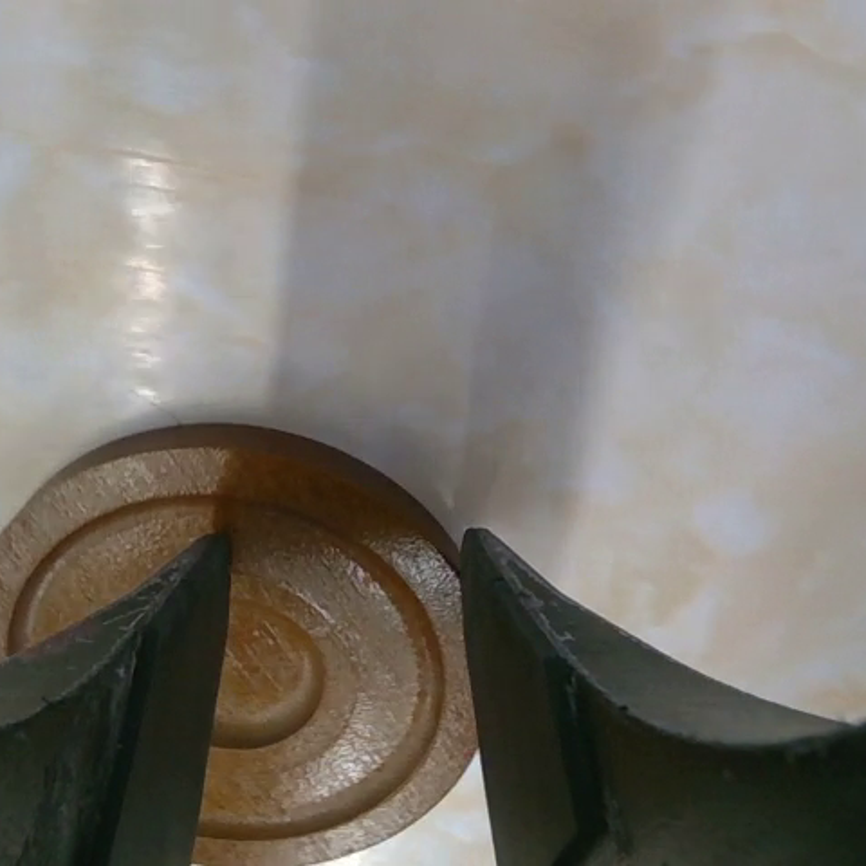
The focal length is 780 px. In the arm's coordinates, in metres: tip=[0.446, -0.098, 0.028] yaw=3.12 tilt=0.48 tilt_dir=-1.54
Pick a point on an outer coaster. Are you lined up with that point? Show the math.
Outer coaster: pixel (343, 717)
Going straight down, the gripper lands at: (342, 545)
Offset right in the picture ≈ 0.000 m
Offset up in the picture ≈ -0.041 m
Picture right, in the arm's axes = (cos(yaw), sin(yaw)) = (cos(3.12), sin(3.12)) = (-1.000, 0.022)
Picture up, in the arm's axes = (-sin(yaw), cos(yaw)) = (-0.022, -1.000)
Move = offset right * picture right + offset up * picture up = 0.000 * (-1.000, 0.022) + (-0.041) * (-0.022, -1.000) = (0.001, 0.041) m
Goal = tip + move = (0.446, -0.098) + (0.001, 0.041) = (0.447, -0.057) m
Distance to move = sqrt(0.001^2 + 0.041^2) = 0.041 m
Lined up (within 0.02 m)? 0.041 >= 0.02, so no
